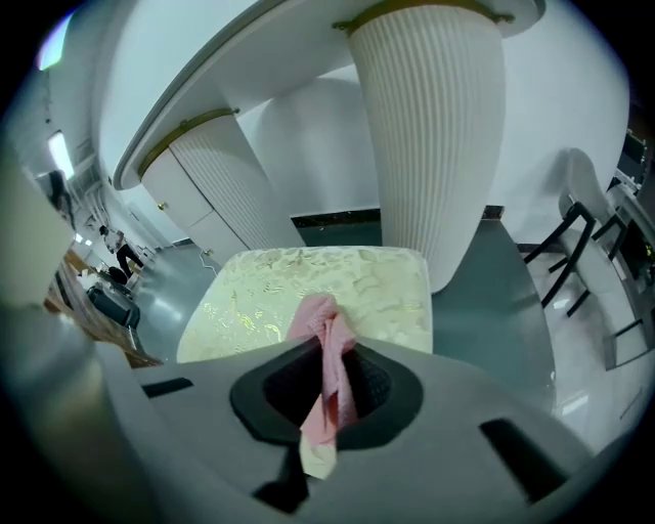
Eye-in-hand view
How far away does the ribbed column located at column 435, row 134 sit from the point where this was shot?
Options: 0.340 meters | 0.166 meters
0.166 meters

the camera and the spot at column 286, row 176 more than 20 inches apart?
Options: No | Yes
Yes

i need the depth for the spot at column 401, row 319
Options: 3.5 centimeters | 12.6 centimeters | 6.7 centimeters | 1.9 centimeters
12.6 centimeters

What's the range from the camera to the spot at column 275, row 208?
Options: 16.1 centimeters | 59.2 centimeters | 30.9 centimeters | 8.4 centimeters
59.2 centimeters

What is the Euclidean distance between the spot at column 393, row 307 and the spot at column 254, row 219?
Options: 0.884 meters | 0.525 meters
0.525 meters

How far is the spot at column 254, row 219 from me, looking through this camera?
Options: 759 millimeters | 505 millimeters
505 millimeters

